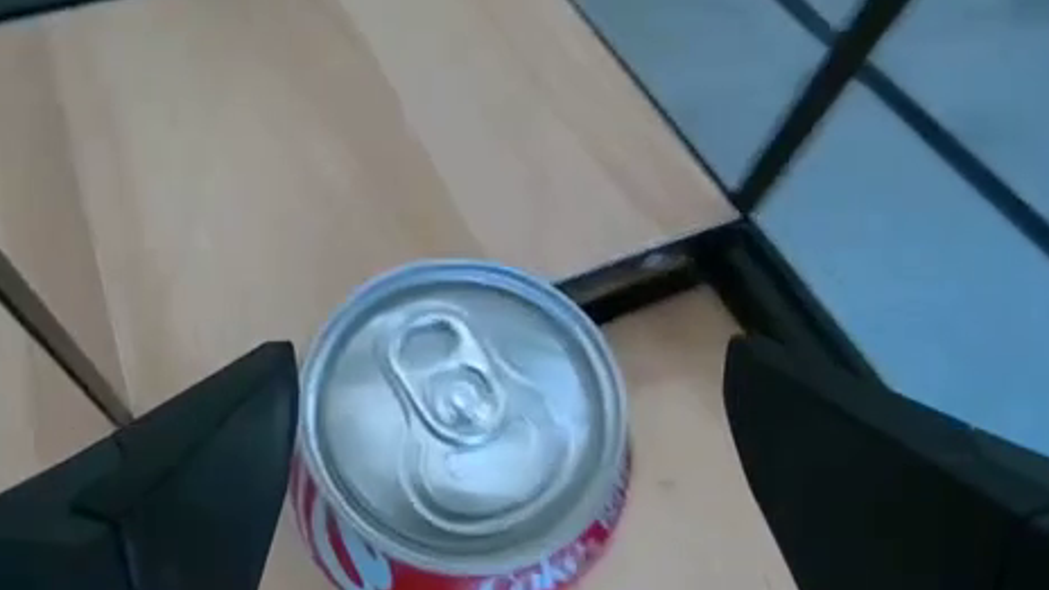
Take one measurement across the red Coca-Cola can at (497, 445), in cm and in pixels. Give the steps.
Actual span ≈ 4.6 cm
Endpoints: (297, 428), (628, 457)
Span in pixels = √((628 - 297)² + (457 - 428)²) = 332 px
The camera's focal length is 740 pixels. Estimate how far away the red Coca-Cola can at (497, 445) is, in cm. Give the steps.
Distance from the camera = focal length · actual span / span in pixels = 740 · 4.6 / 332 = 10.3 cm
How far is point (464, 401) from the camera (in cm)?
10.7
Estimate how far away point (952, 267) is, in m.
1.373
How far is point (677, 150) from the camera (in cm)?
26.3
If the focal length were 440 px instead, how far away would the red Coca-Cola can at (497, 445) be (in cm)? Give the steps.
Distance from the camera = focal length · actual span / span in pixels = 440 · 4.6 / 332 = 6.1 cm
